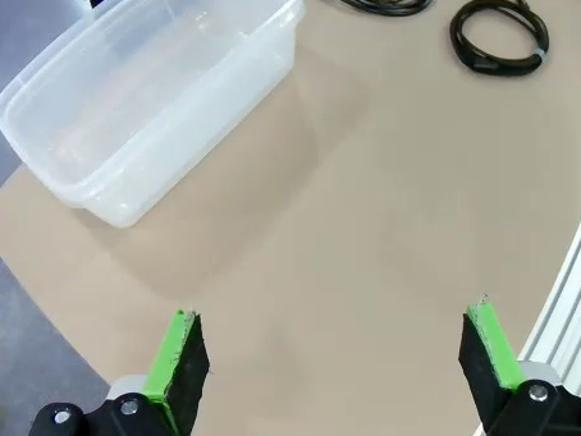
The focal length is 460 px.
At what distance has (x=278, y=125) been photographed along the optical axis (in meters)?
0.516

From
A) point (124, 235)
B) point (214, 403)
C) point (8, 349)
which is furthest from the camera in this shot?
point (8, 349)

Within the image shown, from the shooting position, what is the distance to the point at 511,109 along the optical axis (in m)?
0.497

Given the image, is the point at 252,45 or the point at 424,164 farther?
the point at 424,164

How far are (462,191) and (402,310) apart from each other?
143 millimetres

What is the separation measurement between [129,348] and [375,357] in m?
0.233

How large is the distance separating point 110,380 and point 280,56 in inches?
15.11

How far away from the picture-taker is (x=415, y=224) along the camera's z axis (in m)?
0.448

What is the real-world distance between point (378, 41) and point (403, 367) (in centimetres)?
39.9

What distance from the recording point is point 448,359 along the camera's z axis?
0.389 m

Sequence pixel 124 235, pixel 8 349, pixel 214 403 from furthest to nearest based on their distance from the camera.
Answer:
pixel 8 349 > pixel 124 235 > pixel 214 403

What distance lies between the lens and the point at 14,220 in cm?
50.2

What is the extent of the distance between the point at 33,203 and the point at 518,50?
2.130 ft

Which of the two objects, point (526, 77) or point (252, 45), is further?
point (526, 77)

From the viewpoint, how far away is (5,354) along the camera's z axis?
1.335 metres

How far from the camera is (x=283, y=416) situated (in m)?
0.383

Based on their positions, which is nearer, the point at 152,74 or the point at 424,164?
the point at 424,164

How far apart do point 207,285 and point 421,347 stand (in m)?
0.209

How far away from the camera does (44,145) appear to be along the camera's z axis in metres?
0.498

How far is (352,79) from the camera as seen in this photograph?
21.07 inches

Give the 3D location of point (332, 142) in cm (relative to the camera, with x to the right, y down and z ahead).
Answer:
(4.5, -8.2, 49.9)

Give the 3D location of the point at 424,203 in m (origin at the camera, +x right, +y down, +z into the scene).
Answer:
(0.135, -0.014, 0.457)

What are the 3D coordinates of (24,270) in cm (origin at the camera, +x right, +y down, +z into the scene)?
(-30.5, 6.2, 47.1)
